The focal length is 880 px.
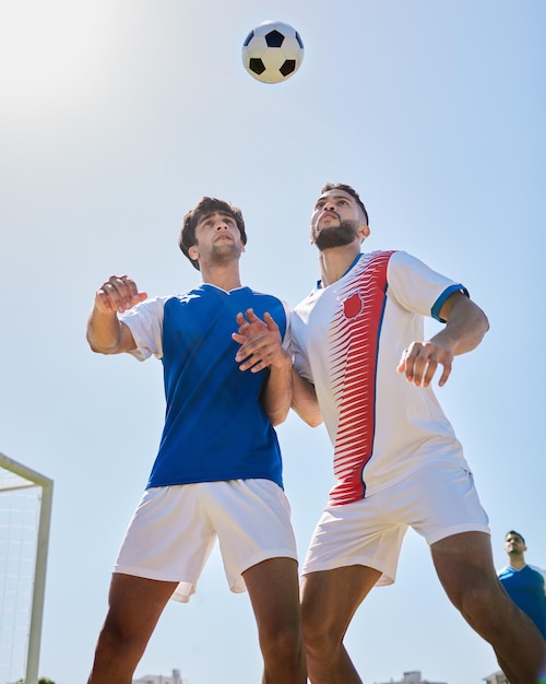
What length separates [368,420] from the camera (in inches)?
184

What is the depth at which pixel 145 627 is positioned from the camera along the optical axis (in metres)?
4.31

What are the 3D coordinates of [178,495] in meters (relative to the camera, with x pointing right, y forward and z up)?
(-0.48, 4.48, -0.78)

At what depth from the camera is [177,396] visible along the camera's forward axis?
4.87 meters

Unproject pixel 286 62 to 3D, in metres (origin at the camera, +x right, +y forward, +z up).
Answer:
(0.10, 6.52, 2.08)

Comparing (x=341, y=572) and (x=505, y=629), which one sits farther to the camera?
(x=341, y=572)

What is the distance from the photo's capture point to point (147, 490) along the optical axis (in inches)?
181

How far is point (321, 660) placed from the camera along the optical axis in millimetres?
4391

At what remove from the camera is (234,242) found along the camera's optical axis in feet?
18.3

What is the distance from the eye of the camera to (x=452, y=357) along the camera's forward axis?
13.3 ft

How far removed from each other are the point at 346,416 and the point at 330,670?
130cm

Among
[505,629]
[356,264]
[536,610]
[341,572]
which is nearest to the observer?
[505,629]

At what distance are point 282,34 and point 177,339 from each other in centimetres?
282

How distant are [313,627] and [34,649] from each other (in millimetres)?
5208

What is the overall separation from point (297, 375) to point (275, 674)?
1.82 metres

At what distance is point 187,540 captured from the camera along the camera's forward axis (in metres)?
4.41

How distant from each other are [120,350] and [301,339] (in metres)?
1.09

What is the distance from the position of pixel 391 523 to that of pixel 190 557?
3.44ft

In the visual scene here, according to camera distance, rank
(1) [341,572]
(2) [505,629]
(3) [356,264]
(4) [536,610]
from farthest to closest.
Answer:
(4) [536,610] → (3) [356,264] → (1) [341,572] → (2) [505,629]

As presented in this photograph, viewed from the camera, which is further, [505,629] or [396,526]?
[396,526]

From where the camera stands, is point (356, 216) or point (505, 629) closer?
point (505, 629)

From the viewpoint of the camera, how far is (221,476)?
446cm

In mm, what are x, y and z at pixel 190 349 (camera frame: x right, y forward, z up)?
(-472, 5008, -41)
